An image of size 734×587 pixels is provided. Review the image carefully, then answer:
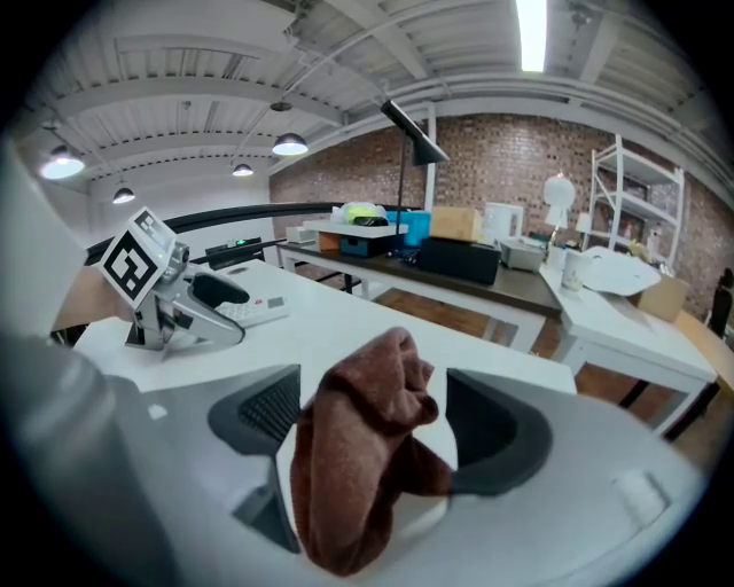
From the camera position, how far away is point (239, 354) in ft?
0.528

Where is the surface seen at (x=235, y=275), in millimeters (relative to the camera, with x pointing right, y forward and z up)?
(-367, 409, 29)

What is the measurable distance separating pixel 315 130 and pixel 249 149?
2.147 metres

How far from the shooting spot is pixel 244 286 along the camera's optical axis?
341 mm

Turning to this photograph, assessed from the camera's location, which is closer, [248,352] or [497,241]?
[248,352]

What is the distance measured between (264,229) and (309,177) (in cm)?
303.9

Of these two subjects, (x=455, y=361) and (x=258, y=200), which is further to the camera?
(x=258, y=200)

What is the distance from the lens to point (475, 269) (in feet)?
1.218

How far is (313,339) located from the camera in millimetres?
194

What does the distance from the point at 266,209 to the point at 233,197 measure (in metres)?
5.478

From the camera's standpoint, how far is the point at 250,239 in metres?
5.423

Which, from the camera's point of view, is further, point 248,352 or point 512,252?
point 512,252

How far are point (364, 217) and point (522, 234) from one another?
7.631ft

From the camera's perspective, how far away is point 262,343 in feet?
0.597

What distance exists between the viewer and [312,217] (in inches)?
171.02

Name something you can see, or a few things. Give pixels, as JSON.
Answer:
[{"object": "brown cloth", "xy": [368, 458]}]

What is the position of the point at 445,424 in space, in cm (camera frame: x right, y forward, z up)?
(5.9, 10.5, -10.7)

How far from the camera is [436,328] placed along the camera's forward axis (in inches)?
8.40
